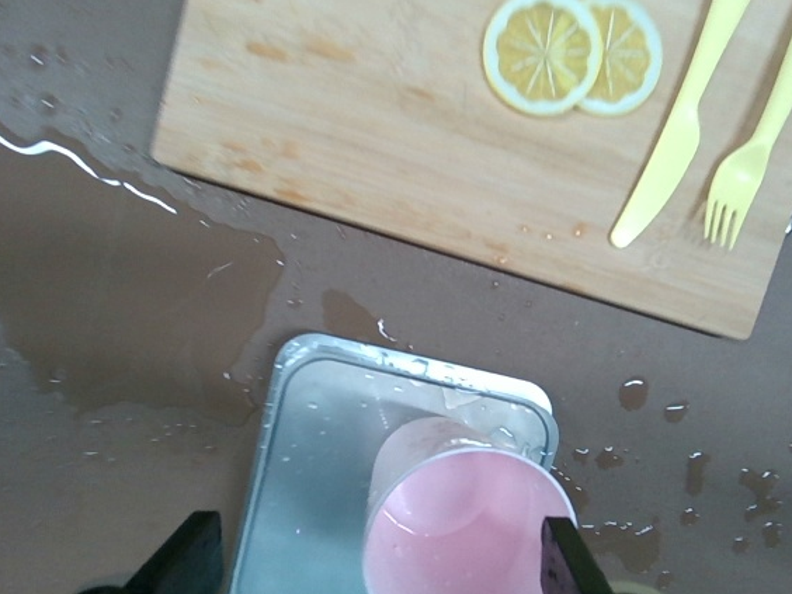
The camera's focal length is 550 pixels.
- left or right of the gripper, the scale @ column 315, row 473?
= left
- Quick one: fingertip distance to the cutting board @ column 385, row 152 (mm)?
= 187
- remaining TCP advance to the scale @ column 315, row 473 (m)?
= 0.098
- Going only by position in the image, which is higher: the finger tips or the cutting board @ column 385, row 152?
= the cutting board @ column 385, row 152
